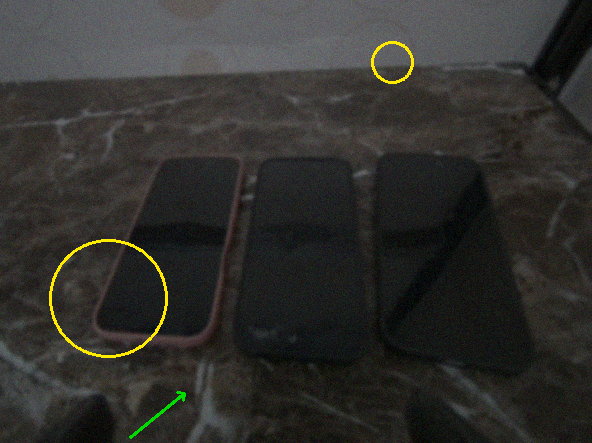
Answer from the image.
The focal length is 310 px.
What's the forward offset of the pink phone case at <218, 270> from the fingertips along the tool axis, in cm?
approx. 9.9 cm
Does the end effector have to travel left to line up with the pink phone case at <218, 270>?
yes
